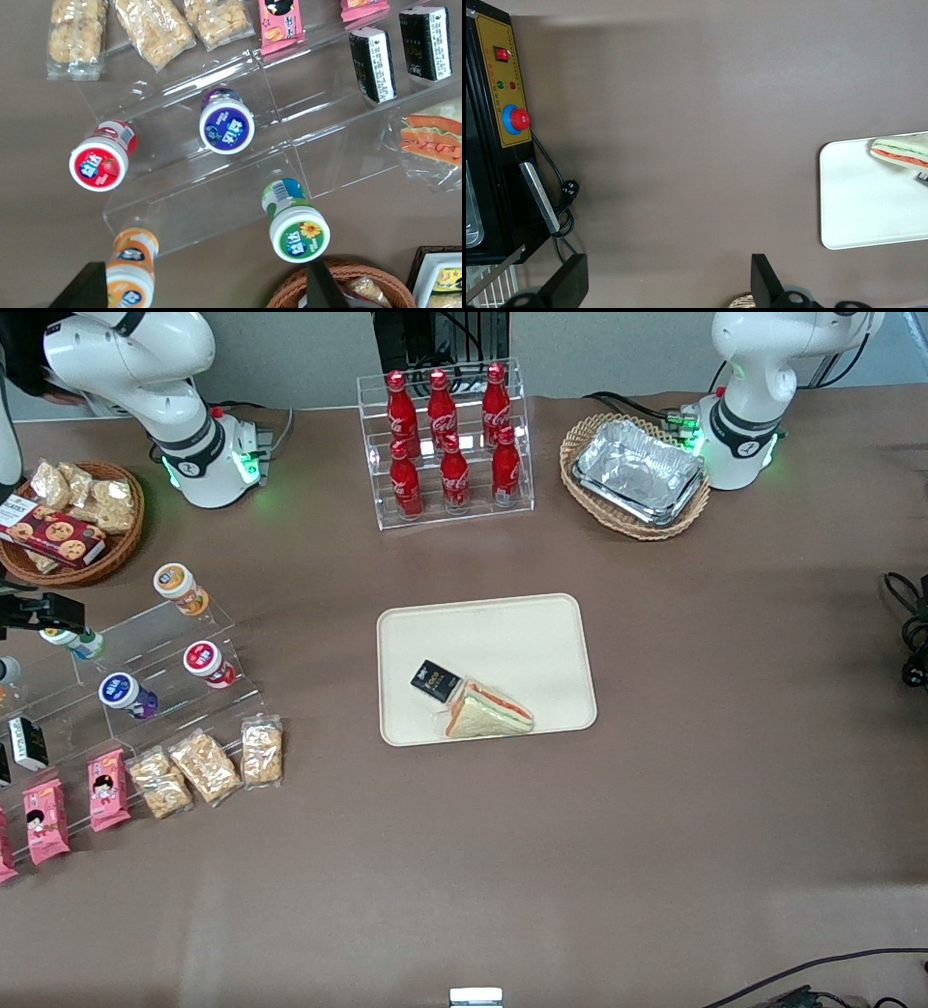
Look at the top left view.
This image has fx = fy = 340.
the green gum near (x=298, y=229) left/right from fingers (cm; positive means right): 7
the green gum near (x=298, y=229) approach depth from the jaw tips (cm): 16
